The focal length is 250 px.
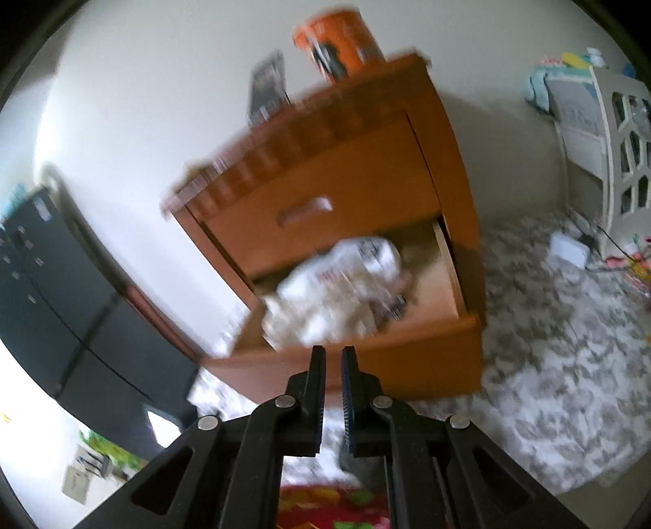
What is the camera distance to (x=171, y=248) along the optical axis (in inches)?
40.33

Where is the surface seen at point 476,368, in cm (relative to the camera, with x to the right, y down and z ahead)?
(15.2, 8.5, 21.8)

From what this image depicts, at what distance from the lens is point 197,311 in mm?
1327

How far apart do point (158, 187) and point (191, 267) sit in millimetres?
434

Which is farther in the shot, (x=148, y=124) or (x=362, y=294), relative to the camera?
(x=148, y=124)

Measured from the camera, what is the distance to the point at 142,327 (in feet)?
4.208

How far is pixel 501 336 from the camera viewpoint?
400 millimetres

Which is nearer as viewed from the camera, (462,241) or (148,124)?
(462,241)

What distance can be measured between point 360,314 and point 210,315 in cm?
122.5

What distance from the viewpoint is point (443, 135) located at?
9.55 inches

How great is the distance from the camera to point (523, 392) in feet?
0.993

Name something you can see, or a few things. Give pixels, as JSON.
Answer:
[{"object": "orange container", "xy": [337, 39]}]

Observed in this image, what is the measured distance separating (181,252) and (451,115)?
1190 millimetres

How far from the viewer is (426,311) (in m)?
0.342

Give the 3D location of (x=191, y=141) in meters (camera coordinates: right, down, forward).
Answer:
(-0.478, -0.498, 0.657)

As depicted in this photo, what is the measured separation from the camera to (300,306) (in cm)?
37.0

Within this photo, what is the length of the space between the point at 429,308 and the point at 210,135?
810mm

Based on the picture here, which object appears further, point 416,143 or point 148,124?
point 148,124
